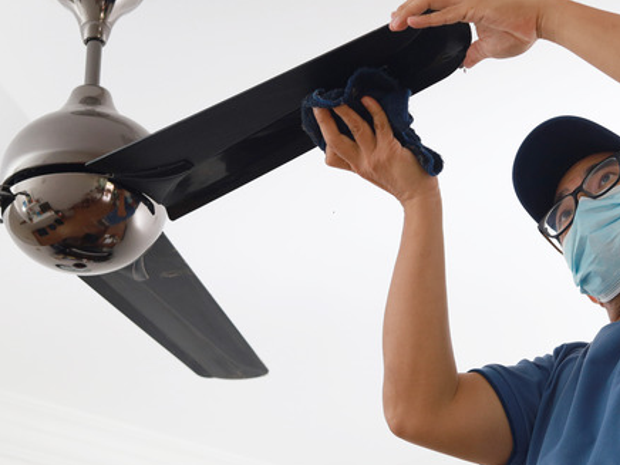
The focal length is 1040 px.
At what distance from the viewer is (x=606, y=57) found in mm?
1064

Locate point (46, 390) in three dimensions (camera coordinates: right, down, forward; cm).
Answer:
(-86, 52, 352)

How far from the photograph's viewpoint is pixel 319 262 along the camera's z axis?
273 cm

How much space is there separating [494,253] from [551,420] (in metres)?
1.43

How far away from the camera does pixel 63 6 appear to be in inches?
75.2

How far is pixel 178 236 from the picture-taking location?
264 centimetres

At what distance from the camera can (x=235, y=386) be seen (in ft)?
11.3

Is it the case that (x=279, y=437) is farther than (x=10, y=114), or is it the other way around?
(x=279, y=437)

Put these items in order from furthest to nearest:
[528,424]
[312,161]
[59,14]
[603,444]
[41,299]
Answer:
[41,299] > [312,161] > [59,14] > [528,424] > [603,444]

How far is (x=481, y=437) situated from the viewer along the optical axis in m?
1.33

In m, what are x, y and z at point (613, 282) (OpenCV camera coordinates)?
(0.42, 0.07, 1.43)

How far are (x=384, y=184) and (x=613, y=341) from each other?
345 millimetres

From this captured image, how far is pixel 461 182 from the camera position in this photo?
7.93 ft

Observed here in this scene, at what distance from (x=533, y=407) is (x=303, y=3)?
911 mm

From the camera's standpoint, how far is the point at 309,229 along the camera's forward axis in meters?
2.60

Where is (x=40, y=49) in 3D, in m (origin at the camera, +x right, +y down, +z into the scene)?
(-0.52, -0.35, 2.05)

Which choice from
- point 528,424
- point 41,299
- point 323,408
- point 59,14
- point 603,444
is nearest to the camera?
point 603,444

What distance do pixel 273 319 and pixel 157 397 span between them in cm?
73

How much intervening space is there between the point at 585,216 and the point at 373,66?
43 centimetres

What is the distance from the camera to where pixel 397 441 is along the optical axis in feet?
12.6

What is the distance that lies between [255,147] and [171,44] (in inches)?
29.0

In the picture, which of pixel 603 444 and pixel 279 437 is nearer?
pixel 603 444

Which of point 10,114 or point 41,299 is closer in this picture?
point 10,114
